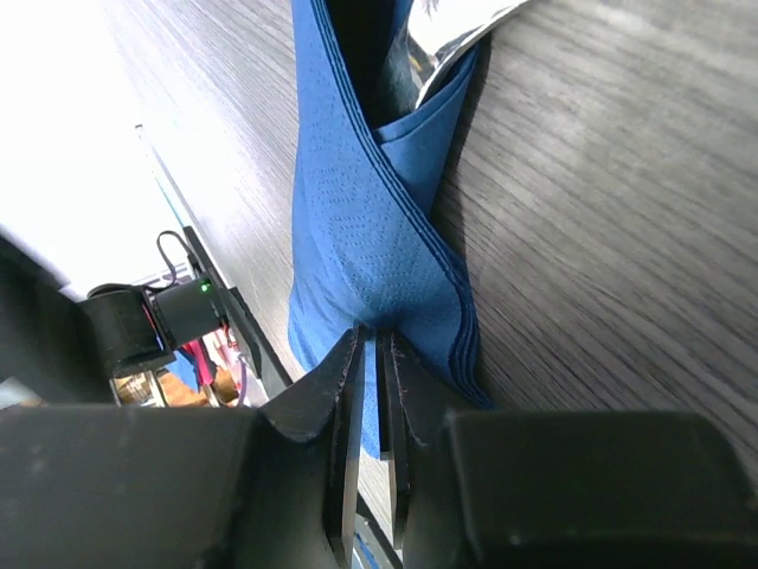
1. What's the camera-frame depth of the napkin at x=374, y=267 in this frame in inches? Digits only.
4.6
